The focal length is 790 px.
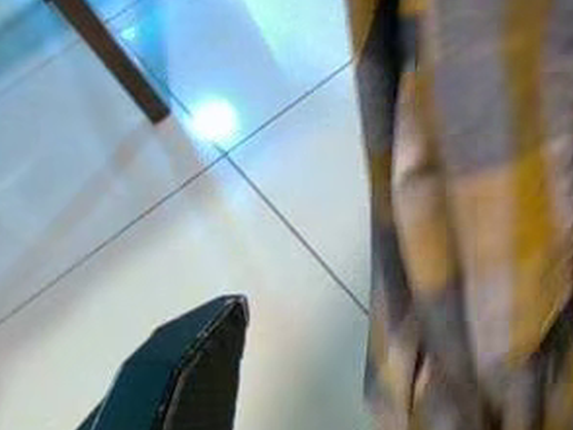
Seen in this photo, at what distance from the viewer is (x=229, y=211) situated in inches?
50.80

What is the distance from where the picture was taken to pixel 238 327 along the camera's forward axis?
108 millimetres

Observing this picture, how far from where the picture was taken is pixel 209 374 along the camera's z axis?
0.096 meters

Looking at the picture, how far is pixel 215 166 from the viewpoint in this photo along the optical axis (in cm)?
136.1

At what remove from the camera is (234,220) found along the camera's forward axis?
1.275 metres

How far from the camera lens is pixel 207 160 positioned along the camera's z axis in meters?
1.378
